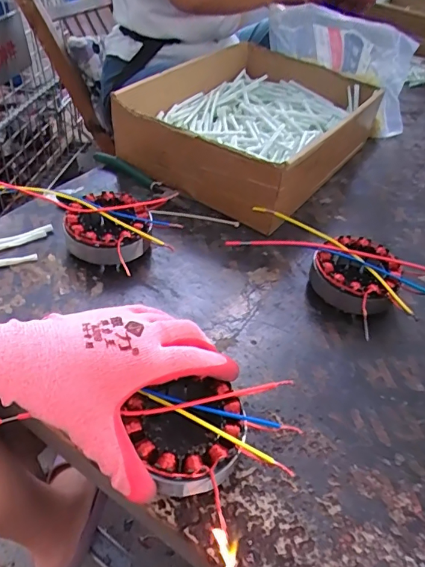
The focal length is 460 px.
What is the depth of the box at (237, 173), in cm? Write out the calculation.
Opposite edges: (112, 95), (313, 195)
Physical size ≈ 31.5 cm
Size in the image = sqrt((313 - 112)^2 + (195 - 95)^2) = 225 px
Distance from the camera = focal length * physical size / size in the image = 460 * 31.5 / 225 = 64.4 cm
